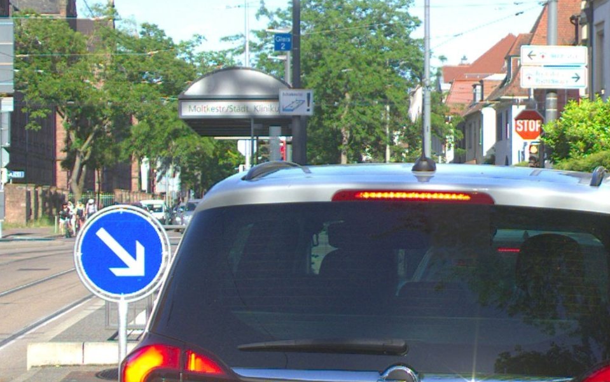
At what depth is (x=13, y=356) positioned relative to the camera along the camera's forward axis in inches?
820

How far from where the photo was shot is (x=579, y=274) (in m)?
5.86

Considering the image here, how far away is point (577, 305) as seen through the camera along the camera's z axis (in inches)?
228

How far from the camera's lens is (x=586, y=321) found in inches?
231

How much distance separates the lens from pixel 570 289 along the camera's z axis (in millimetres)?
5874

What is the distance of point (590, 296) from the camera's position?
566 centimetres
